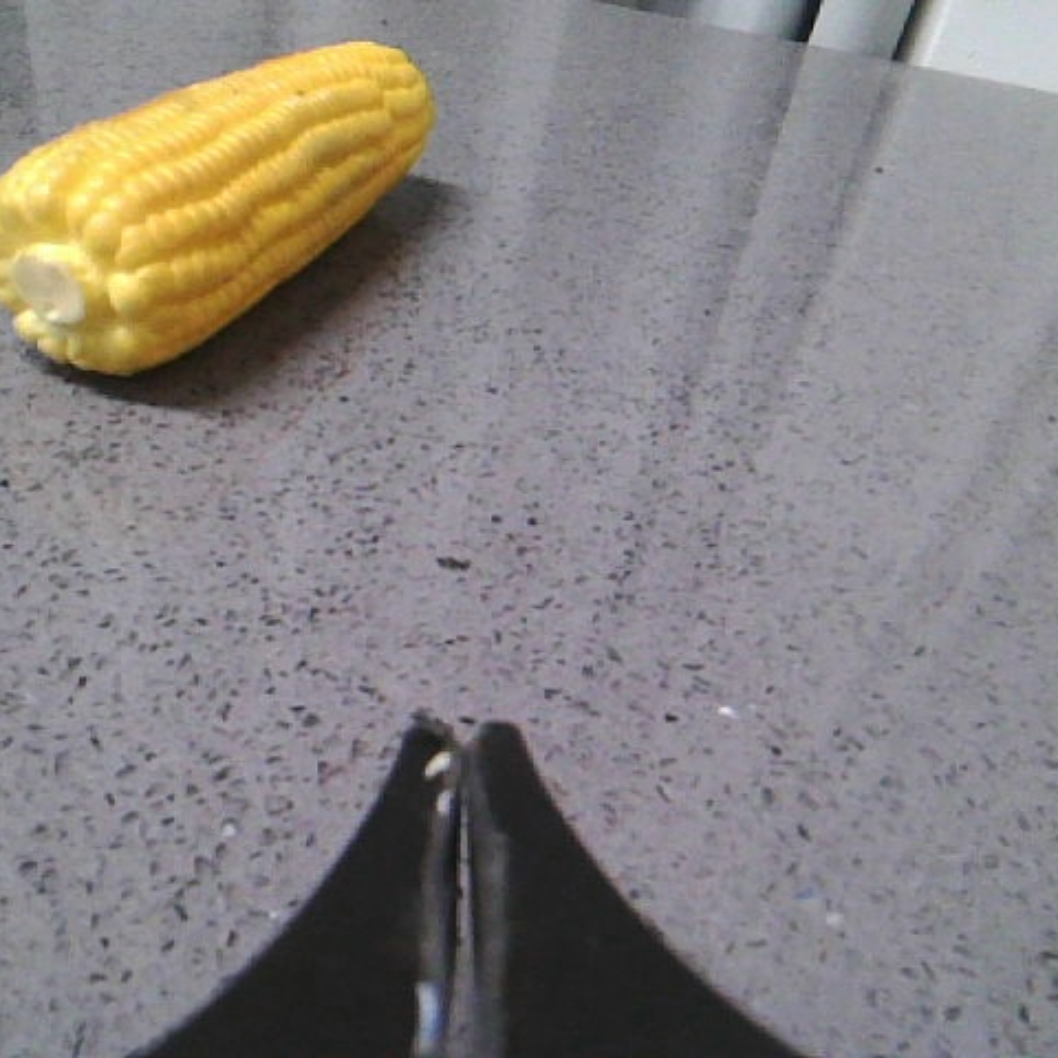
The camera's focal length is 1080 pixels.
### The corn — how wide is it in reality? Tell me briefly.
4.7 centimeters wide.

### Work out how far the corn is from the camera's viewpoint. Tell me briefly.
22.4 centimeters or so.

